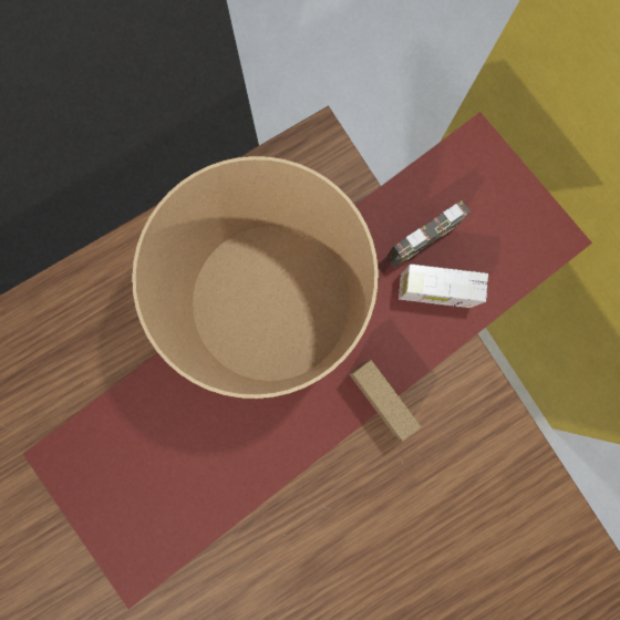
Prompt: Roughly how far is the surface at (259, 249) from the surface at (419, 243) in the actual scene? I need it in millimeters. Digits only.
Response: 188

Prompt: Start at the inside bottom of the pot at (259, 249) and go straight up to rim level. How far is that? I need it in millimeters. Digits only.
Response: 174

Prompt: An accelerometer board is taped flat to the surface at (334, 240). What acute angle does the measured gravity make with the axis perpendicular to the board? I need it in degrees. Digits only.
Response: 86

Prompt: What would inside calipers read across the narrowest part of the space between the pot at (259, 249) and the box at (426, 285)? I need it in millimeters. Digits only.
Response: 51

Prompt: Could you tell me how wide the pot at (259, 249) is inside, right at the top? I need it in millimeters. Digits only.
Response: 203

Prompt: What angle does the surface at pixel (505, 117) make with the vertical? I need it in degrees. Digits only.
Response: 0

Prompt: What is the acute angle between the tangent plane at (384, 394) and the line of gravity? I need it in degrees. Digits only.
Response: 90

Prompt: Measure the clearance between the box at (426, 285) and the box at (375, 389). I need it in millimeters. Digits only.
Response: 83

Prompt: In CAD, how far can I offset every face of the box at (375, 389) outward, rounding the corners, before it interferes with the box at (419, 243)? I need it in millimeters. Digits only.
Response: 116

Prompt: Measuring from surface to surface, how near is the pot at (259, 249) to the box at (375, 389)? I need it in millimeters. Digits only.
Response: 24

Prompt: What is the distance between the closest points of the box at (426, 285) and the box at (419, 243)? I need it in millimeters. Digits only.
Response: 10

